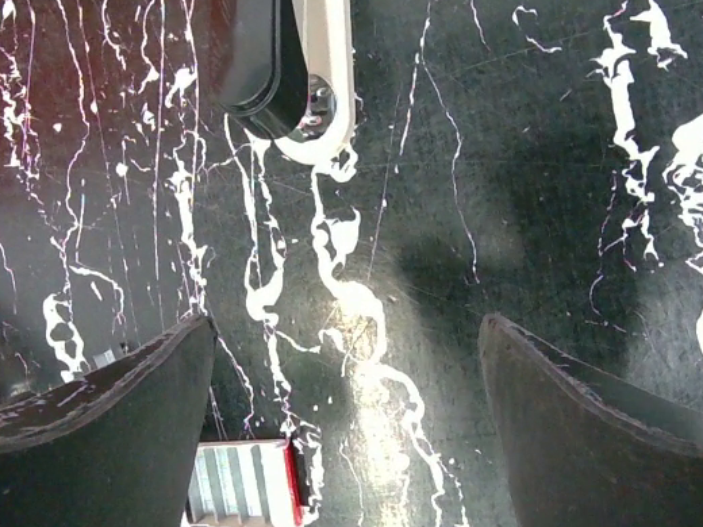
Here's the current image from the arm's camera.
Q: Depth reading at pixel column 541, row 162?
A) 11.5 inches B) 7.7 inches C) 5.1 inches
A: B
Q: How far do you reckon pixel column 18, row 430 is from pixel column 599, row 508?
A) 1.6 inches B) 2.3 inches C) 3.3 inches D) 1.2 inches
A: C
Q: How far off is pixel column 486, row 180 from whoever took this picture?
A) 4.2 inches B) 2.2 inches C) 8.0 inches D) 1.2 inches
A: C
Q: Is pixel column 599, row 508 in front of pixel column 139, row 258, as seen from the camera?
A) Yes B) No
A: A
Q: what is distance between pixel column 207, row 93 and pixel column 541, row 162
A) 19.8 inches B) 6.0 inches C) 36.1 inches D) 10.9 inches
A: B
